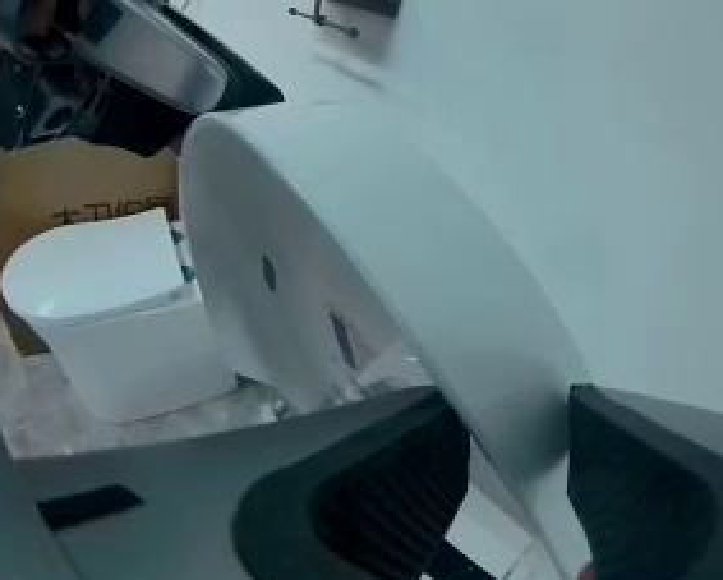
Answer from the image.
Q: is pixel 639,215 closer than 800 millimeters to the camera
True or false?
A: True.
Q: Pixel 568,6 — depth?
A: 32 centimeters.
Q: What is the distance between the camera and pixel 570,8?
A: 32 centimeters.
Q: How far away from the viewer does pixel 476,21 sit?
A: 44 centimeters.
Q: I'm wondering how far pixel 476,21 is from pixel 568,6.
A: 15 centimeters.
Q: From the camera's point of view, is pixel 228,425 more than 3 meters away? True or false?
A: False.
